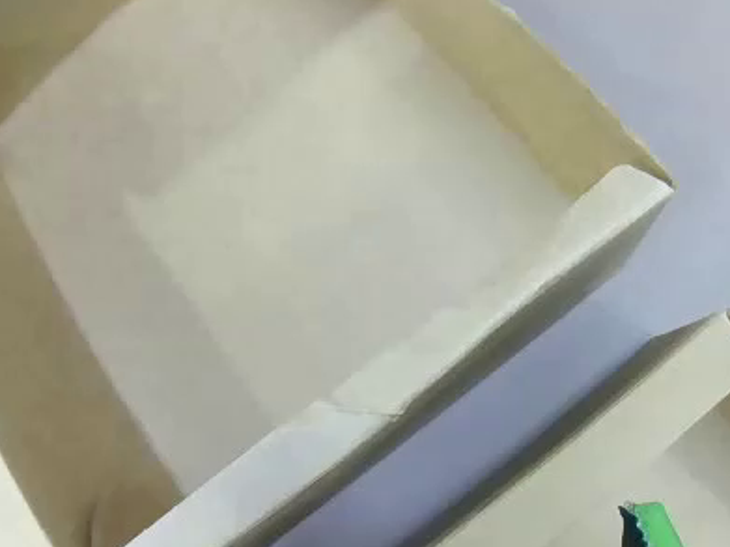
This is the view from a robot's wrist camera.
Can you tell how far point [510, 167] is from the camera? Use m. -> 0.244 meters
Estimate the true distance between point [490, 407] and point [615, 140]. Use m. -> 0.105 meters
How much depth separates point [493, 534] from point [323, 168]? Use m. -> 0.115 meters
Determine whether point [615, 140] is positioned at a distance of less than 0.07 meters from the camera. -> no
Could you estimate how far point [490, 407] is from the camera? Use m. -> 0.230 meters
